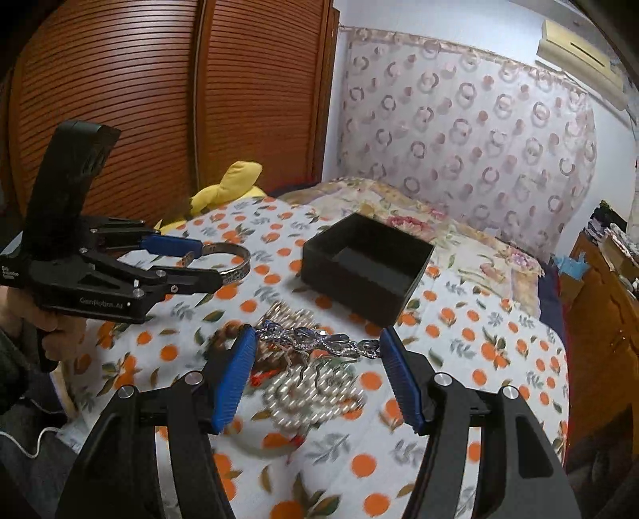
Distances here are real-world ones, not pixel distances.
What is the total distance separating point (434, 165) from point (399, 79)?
31.95 inches

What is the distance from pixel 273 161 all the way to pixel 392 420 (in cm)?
117.8

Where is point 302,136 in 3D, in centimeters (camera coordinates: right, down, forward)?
(-8.7, -71.6, 118.9)

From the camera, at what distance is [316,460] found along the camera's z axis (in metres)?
0.150

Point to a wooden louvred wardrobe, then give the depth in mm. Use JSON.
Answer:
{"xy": [160, 100], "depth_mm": 556}

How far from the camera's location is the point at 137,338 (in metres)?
0.213

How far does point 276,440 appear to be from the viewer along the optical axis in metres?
0.161

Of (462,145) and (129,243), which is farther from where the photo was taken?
(462,145)

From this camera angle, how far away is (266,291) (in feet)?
0.967

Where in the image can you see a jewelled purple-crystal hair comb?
(316, 343)

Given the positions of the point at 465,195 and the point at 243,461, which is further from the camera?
the point at 465,195

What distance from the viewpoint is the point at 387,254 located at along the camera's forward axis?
13.70 inches

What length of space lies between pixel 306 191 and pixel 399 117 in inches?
49.93

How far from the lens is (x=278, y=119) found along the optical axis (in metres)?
0.999

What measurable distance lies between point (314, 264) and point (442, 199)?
198.5 cm

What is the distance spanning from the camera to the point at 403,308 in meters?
0.266

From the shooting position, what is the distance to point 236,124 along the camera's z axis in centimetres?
83.4

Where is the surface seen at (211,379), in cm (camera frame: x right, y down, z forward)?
(-3.8, 3.9, 7.6)

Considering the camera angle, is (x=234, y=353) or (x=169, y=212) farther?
(x=169, y=212)
